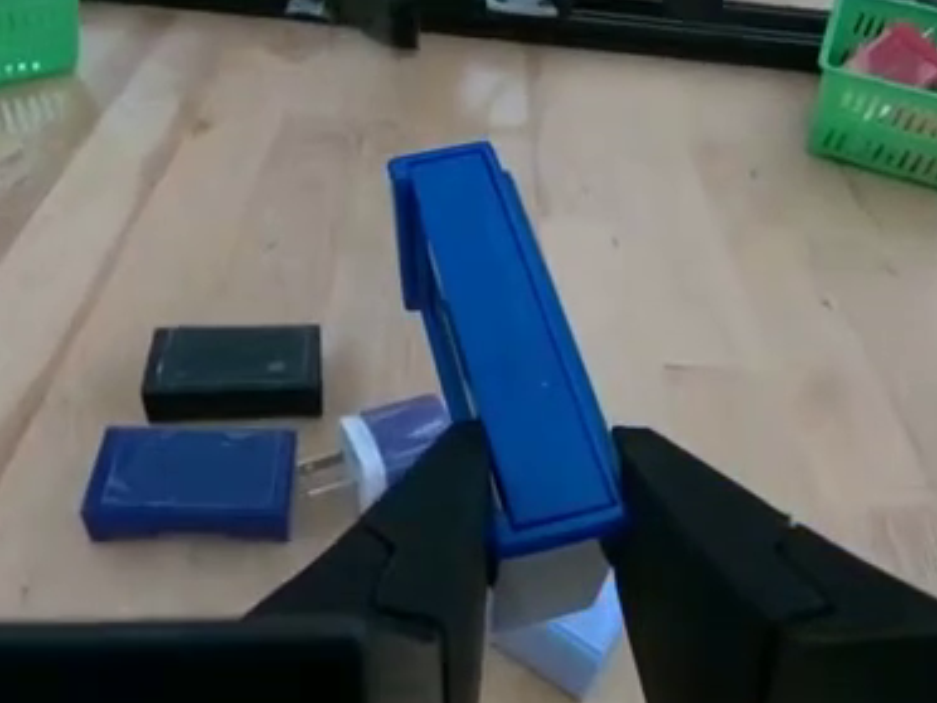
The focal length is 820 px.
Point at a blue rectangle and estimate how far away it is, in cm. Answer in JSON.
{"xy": [185, 482], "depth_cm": 25.1}
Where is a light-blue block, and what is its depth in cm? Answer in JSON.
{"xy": [565, 646], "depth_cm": 21.5}
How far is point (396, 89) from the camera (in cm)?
49.2
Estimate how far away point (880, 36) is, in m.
0.50
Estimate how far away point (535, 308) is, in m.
0.10
